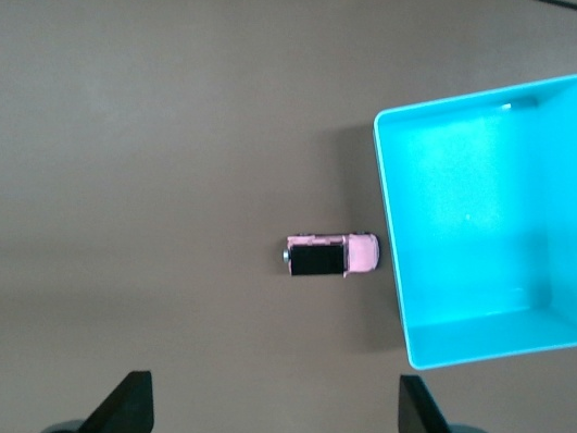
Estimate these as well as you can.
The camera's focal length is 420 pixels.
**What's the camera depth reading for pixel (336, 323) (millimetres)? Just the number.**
622

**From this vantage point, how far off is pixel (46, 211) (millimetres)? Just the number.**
632

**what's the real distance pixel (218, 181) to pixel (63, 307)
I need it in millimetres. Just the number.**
315

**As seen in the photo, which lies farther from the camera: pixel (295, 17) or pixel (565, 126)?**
pixel (295, 17)

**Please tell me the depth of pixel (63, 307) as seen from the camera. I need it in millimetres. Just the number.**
652

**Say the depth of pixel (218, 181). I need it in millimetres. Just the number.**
604

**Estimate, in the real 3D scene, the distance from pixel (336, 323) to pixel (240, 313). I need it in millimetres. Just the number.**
144

